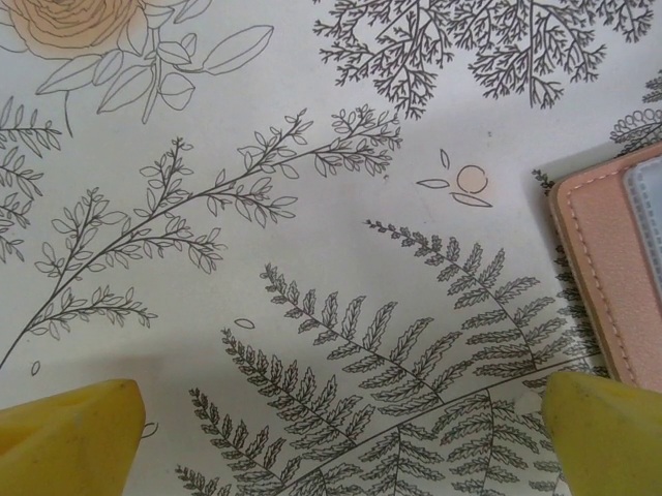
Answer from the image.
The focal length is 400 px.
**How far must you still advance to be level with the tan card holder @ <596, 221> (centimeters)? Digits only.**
1.9

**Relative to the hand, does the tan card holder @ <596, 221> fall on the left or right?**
right

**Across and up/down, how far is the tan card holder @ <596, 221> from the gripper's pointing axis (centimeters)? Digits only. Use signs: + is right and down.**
[6.0, -3.6]

